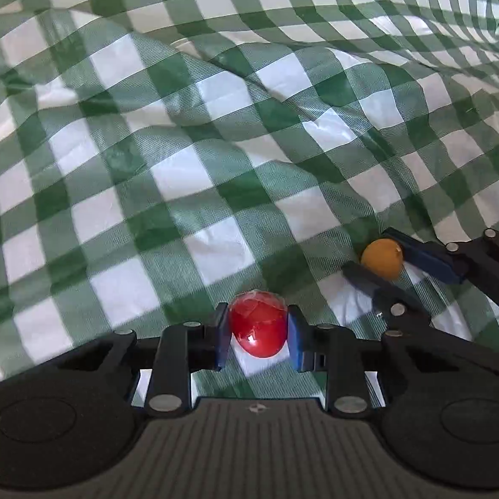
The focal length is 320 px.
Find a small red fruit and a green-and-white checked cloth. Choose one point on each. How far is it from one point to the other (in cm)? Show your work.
Small red fruit: pixel (256, 327), depth ≈ 13.1 cm
Green-and-white checked cloth: pixel (201, 189), depth ≈ 19.1 cm
Gap across the image ≈ 7.6 cm
Depth gap = 19.1 - 13.1 = 6.0 cm
Total distance = √(gap across the image² + depth gap²) = √(7.6² + 6.0²) = 9.7 cm
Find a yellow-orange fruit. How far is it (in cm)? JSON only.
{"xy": [381, 257], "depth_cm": 17.1}
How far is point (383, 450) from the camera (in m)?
0.046
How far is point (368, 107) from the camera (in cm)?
22.1
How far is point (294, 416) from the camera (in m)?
0.057
